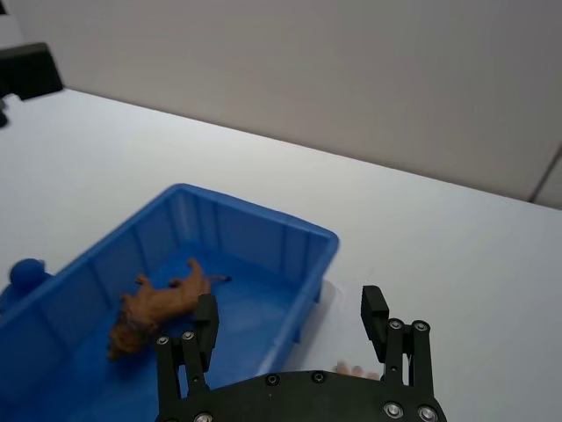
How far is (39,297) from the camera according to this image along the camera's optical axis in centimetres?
24.1

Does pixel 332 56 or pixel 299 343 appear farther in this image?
pixel 332 56

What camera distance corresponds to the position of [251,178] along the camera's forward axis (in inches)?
19.20

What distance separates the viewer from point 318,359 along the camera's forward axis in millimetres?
288

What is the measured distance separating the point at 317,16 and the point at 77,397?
48.6 cm

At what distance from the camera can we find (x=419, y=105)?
460 mm

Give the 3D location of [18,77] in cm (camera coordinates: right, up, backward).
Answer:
(-10.4, 5.3, -13.6)

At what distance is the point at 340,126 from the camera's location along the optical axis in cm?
52.7

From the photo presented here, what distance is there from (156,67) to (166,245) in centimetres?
40.1

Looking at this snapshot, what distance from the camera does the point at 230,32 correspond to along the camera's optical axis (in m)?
0.517

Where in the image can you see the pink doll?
[355, 372]

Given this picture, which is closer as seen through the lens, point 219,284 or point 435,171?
point 219,284

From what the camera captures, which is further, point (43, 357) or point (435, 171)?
point (435, 171)

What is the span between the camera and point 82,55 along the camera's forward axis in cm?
66.8

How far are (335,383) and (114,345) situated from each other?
216 mm

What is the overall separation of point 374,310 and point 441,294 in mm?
223

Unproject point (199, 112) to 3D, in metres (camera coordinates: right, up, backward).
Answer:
(-0.145, 0.180, -0.626)

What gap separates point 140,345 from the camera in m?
0.266
